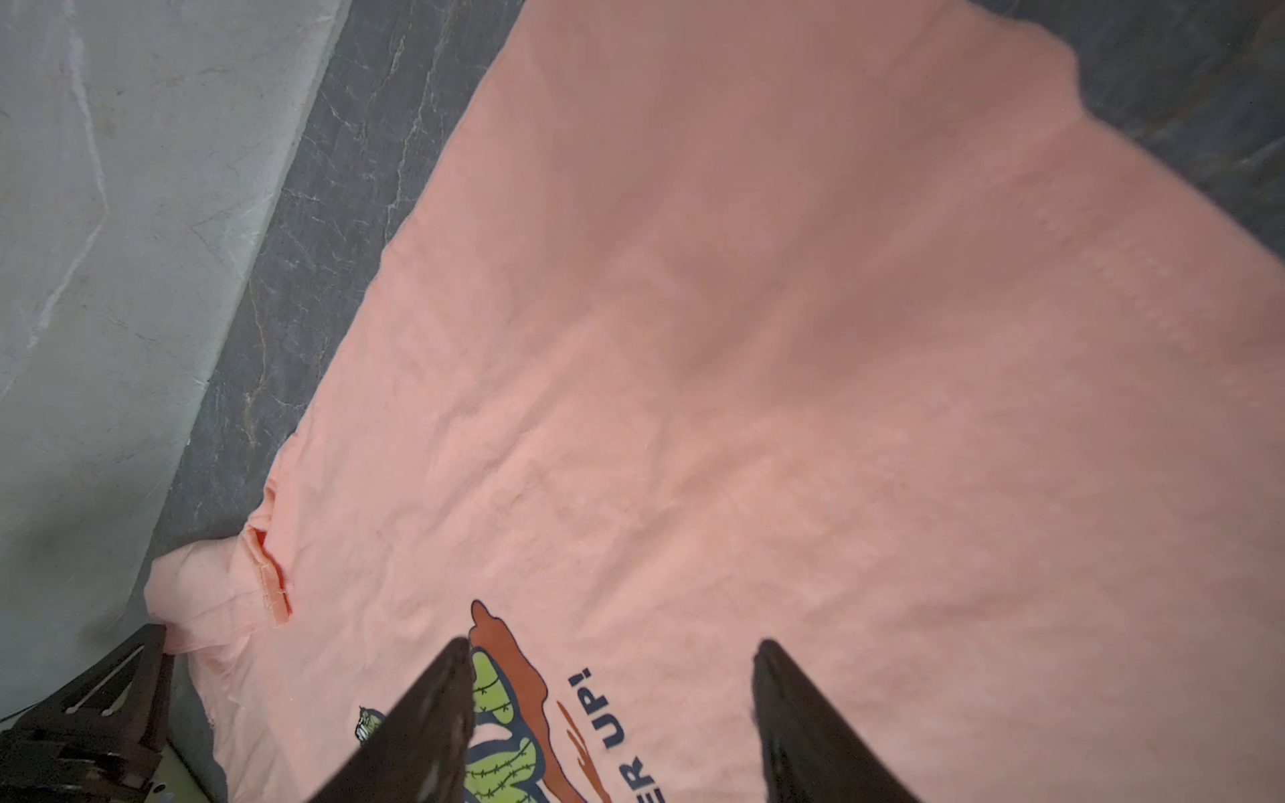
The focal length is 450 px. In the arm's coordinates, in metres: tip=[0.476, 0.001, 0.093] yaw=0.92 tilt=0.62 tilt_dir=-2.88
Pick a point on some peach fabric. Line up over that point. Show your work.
Peach fabric: at (810, 352)
Spot straight below the gripper: (713, 530)
Gap right in the picture ≈ 0.029 m
Gap up in the picture ≈ 0.060 m
Picture right, in the arm's axes = (cos(yaw), sin(yaw)) = (cos(0.92), sin(0.92)) = (0.606, 0.796)
Picture up, in the arm's axes = (-sin(yaw), cos(yaw)) = (-0.796, 0.606)
Move = gap right × picture right + gap up × picture up = 0.029 × (0.606, 0.796) + 0.060 × (-0.796, 0.606) = (-0.030, 0.059) m
Goal = tip + move = (0.476, 0.001) + (-0.030, 0.059) = (0.446, 0.060) m
Length of the move = √((-0.030)² + 0.059²) = 0.066 m
Lined up to begin with (within 0.02 m)? 0.066 ≥ 0.02, so no
